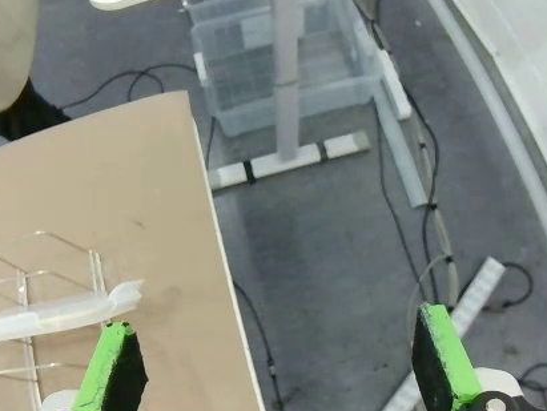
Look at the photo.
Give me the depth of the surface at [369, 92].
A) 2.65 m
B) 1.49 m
B
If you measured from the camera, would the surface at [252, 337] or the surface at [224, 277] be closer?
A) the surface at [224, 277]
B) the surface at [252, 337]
A
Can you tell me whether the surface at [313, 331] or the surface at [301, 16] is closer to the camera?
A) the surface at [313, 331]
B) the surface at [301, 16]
A
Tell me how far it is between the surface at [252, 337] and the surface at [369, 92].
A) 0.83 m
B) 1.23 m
A
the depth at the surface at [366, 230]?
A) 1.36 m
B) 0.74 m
A
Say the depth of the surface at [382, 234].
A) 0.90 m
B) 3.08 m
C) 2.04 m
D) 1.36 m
D
